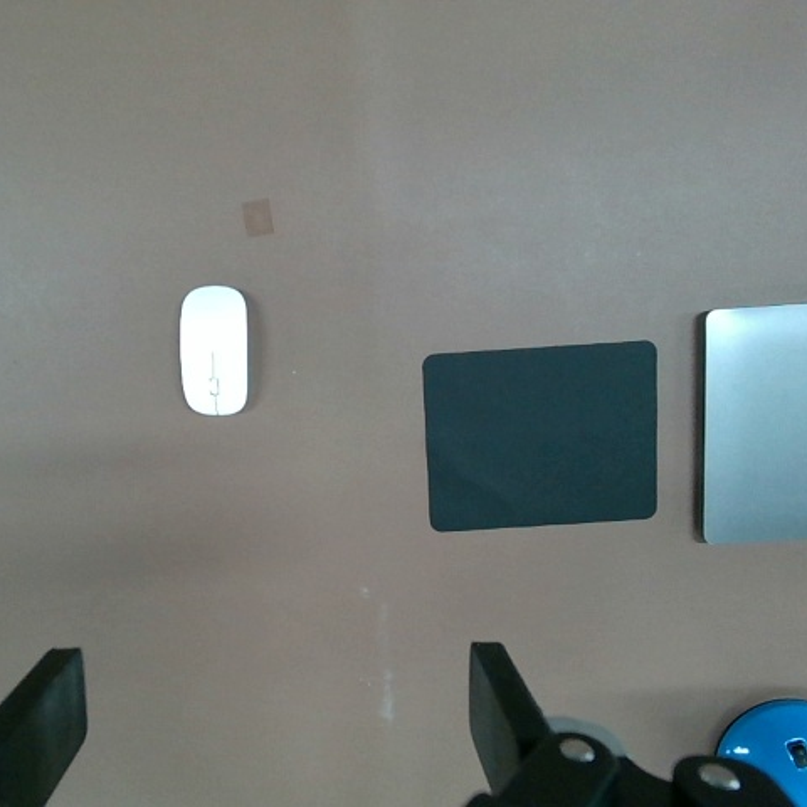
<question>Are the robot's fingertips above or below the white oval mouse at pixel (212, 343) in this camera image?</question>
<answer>In the camera image, the robot's fingertips are below the white oval mouse at pixel (212, 343).</answer>
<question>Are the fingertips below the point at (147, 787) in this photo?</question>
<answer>No.</answer>
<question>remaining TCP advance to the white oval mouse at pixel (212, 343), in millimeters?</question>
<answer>Close to 413 mm.</answer>
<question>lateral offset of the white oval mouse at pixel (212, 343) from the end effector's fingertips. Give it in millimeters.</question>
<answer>85 mm to the left, approximately.</answer>
